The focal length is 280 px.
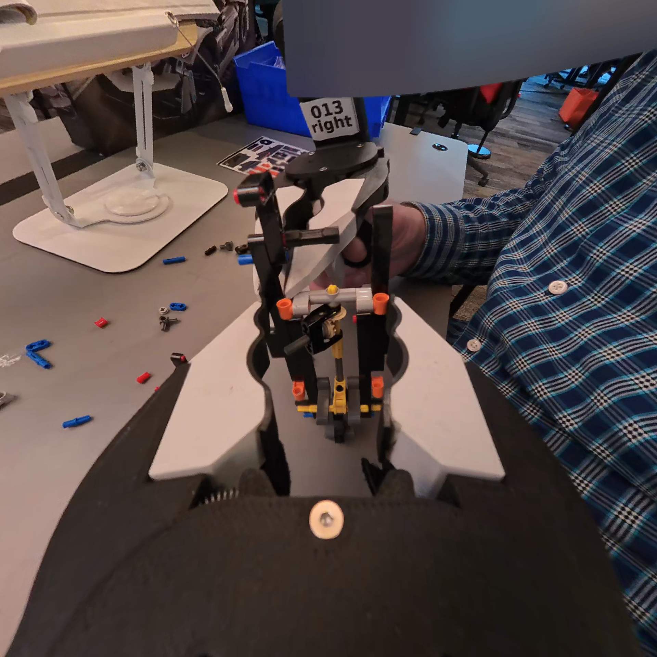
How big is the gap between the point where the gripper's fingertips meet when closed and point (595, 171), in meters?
0.218

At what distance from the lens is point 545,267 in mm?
216

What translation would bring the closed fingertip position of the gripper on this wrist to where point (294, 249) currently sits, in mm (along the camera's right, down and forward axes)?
(-18, -27, -4)

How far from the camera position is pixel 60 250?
0.313 metres

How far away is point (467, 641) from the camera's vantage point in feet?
0.122

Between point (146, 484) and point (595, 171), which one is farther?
point (595, 171)

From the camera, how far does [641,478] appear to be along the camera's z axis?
0.131 metres

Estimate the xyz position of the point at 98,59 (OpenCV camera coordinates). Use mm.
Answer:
(-204, -240, 245)

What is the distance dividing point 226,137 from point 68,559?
0.663 meters

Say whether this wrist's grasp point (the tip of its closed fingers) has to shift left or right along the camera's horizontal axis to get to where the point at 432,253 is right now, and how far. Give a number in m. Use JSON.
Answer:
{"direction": "right", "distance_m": 0.115}

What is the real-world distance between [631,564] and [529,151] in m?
3.609

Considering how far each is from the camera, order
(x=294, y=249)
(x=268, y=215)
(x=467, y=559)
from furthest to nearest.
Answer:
(x=294, y=249), (x=268, y=215), (x=467, y=559)

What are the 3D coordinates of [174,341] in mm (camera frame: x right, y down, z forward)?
(-148, 13, 265)

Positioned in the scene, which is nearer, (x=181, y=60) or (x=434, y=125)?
(x=181, y=60)

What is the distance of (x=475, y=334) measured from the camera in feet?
0.781

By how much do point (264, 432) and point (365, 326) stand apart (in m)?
0.085

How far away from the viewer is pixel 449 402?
0.076 m

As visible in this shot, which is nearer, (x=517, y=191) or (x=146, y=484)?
(x=146, y=484)

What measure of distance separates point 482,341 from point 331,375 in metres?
0.135

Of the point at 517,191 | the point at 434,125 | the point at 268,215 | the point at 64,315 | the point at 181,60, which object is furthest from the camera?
the point at 434,125

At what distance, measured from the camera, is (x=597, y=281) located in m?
0.177

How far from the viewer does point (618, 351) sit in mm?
152

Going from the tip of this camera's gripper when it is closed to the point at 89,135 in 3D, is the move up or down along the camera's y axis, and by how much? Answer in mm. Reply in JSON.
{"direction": "up", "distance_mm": 285}

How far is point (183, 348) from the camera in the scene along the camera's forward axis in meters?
0.262

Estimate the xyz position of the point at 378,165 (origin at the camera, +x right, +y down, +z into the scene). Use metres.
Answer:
(0.035, -0.114, 0.193)

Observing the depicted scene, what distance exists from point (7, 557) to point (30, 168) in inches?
19.99

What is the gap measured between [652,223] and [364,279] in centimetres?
17.3
